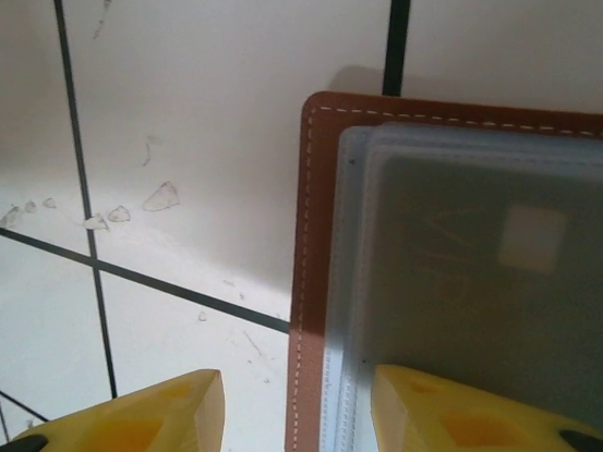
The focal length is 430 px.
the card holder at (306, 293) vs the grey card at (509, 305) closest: grey card
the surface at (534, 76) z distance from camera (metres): 0.076
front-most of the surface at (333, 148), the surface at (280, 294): surface at (333, 148)
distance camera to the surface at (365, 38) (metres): 0.087
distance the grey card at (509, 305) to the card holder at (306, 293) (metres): 0.045
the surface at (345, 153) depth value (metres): 0.085
